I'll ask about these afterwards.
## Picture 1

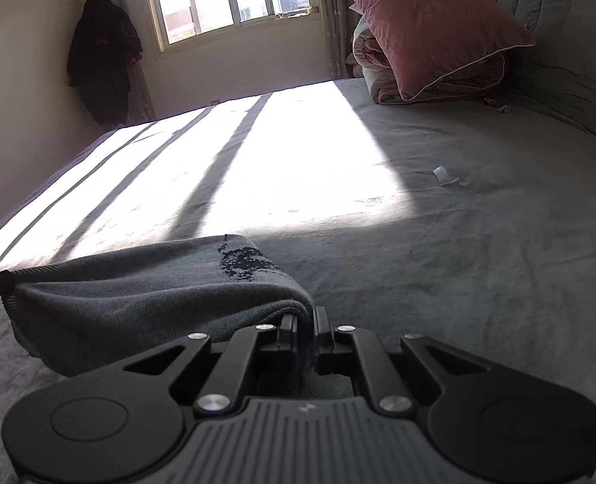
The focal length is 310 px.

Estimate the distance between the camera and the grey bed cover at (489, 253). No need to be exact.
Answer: ~28 cm.
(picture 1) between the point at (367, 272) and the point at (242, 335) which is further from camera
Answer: The point at (367, 272).
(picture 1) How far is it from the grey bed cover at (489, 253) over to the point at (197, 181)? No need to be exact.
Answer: ~52 cm.
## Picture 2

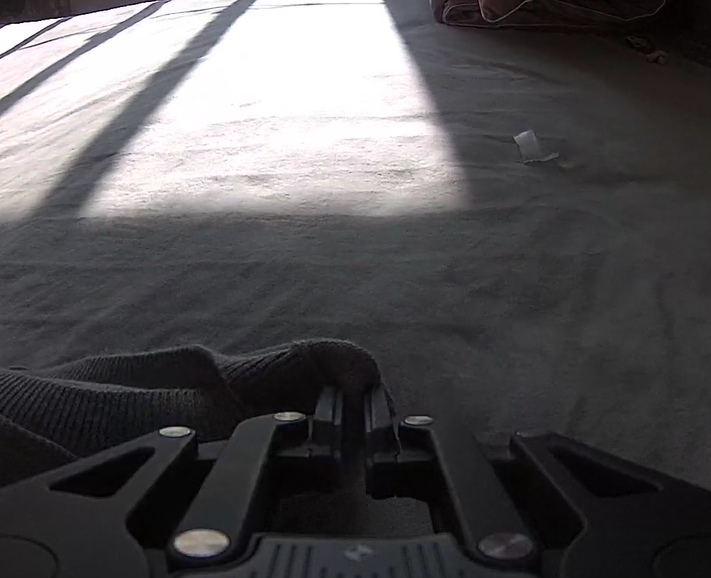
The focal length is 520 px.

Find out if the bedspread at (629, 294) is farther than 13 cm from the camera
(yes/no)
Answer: Yes.
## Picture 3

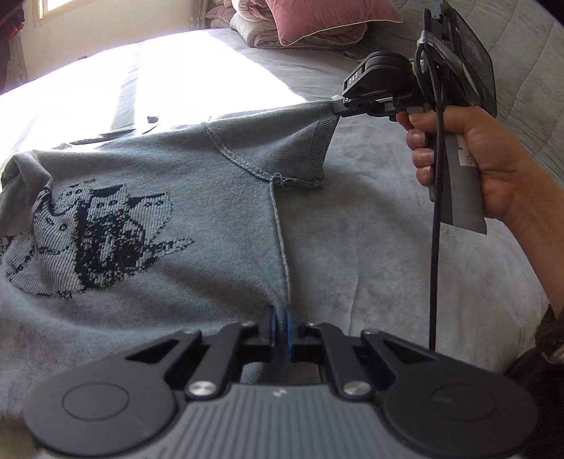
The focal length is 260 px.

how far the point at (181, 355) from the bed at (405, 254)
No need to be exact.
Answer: ~24 cm.
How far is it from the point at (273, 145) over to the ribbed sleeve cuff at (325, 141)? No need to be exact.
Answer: ~6 cm.
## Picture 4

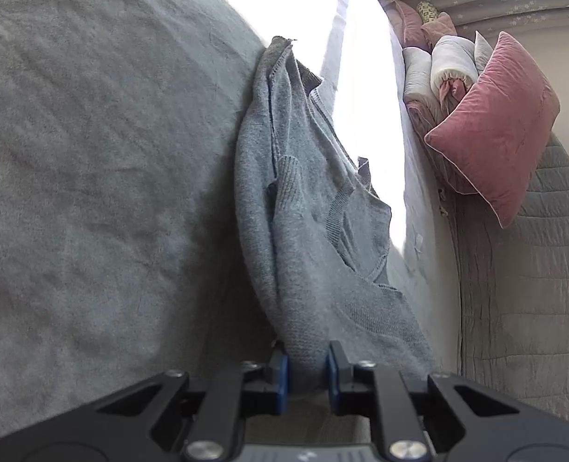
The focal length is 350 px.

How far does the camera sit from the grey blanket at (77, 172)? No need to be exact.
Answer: ~15 cm.
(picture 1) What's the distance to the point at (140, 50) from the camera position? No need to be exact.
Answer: ~189 cm.
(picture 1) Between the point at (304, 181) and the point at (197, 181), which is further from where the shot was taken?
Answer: The point at (197, 181).
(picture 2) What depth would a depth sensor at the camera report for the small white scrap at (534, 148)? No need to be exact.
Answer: ~41 cm.
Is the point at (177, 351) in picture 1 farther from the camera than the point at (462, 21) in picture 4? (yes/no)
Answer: No.
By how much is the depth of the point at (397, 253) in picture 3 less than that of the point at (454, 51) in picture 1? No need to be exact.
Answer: 32 cm.
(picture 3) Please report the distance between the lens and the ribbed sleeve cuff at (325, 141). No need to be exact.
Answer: ~25 cm.
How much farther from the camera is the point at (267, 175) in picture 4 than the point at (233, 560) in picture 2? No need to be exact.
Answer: 18 cm.
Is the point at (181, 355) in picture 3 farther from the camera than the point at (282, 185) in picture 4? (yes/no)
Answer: No.
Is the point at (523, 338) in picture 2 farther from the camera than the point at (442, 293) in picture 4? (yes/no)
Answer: No.
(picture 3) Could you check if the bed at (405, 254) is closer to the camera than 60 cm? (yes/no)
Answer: Yes.
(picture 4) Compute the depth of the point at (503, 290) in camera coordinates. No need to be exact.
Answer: ~98 cm.
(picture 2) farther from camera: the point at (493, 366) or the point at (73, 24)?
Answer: The point at (73, 24).
